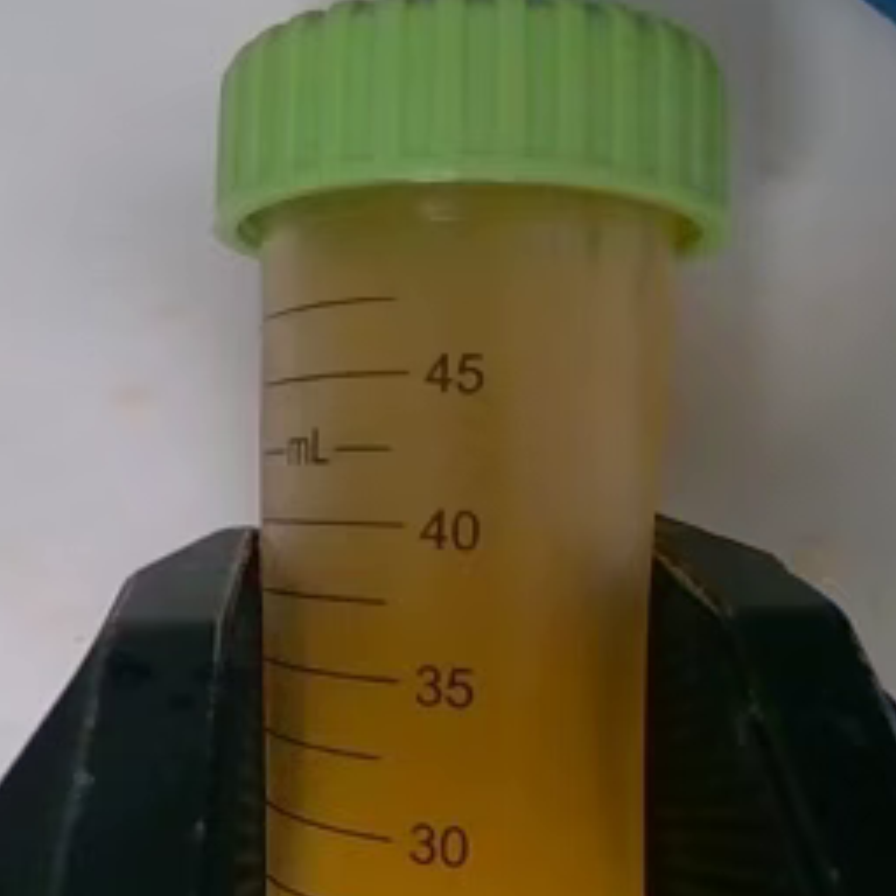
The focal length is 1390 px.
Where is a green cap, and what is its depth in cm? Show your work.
Location: (407, 89)
Edge pixels: (222, 120), (722, 120)
Size in the image = 722 - 222 = 500 px
True size: about 3.2 cm
Distance from the camera = focal length * true size / size in the image = 1390 * 3.2 / 500 = 8.9 cm
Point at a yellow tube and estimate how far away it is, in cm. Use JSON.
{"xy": [463, 334], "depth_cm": 8.3}
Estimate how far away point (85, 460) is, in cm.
12.0
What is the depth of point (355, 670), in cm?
8.5
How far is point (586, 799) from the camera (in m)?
0.086
